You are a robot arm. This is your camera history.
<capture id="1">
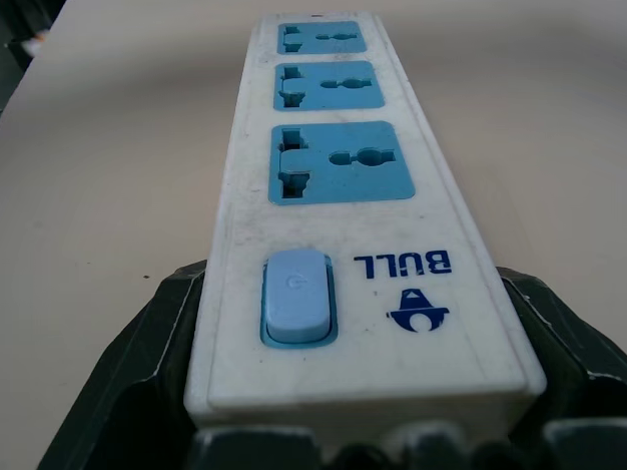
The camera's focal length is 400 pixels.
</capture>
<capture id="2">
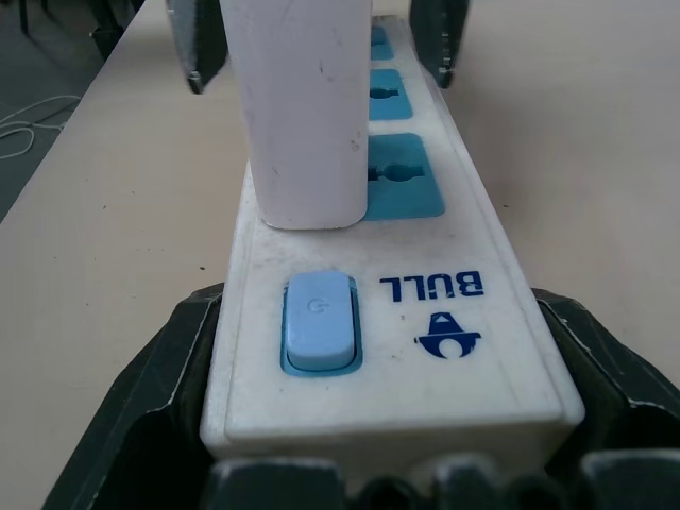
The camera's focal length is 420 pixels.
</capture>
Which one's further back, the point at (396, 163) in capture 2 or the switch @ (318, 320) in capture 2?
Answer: The point at (396, 163) in capture 2.
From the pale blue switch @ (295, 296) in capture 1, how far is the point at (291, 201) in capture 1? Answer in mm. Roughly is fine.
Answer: 26 mm.
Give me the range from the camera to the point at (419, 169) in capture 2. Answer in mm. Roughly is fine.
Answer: 100 mm.
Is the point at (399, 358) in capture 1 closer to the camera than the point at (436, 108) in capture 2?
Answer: Yes.
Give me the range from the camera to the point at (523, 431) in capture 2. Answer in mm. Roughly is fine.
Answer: 61 mm.
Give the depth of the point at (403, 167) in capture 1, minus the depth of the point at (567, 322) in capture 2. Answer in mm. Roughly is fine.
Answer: 21 mm.
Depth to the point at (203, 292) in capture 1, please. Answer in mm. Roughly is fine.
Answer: 70 mm.
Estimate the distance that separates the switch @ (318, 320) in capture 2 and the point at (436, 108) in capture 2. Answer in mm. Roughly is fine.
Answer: 82 mm.
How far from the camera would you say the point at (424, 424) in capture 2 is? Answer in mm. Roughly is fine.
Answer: 60 mm.
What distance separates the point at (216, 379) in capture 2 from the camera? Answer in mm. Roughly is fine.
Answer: 64 mm.
